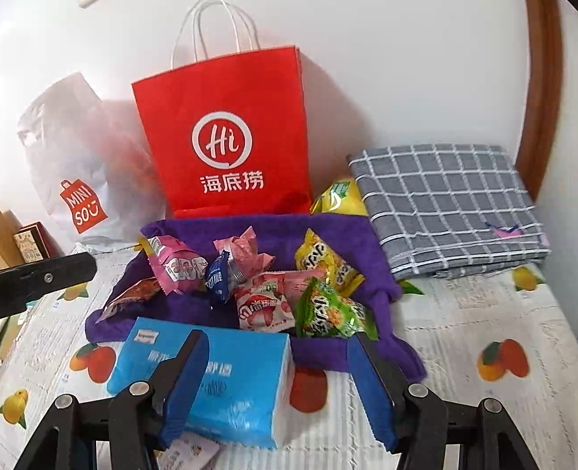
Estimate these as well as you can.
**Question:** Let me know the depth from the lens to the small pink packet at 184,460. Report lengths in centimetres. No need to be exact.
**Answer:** 15 cm.

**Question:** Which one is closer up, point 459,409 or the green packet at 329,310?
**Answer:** Point 459,409.

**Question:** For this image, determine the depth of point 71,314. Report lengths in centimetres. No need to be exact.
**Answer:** 31 cm.

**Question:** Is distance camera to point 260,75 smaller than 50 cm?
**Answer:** Yes.

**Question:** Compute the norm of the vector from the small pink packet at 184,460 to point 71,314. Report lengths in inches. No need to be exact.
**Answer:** 12 in.

